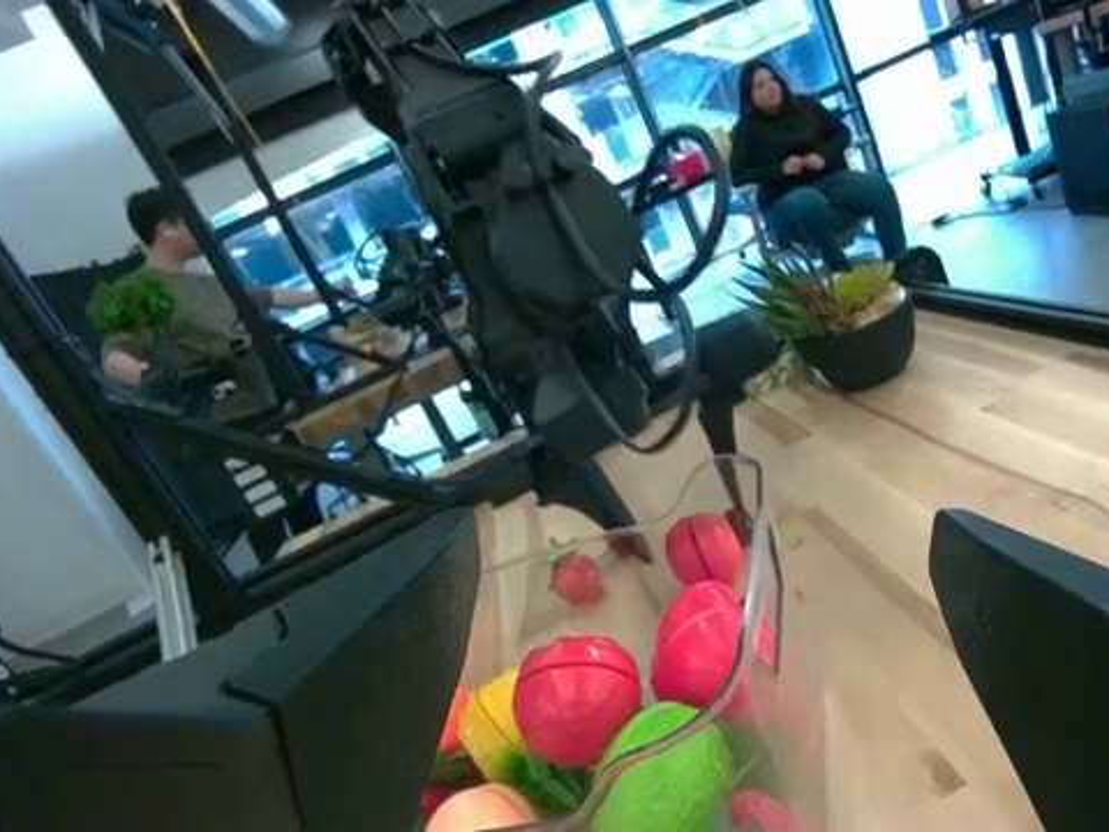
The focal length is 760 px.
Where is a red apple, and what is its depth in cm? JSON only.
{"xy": [578, 689], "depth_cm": 30.1}
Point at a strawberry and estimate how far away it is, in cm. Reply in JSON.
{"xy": [578, 588], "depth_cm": 47.0}
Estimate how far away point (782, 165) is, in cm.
314.8
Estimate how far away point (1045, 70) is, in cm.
368.1
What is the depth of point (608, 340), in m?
0.357
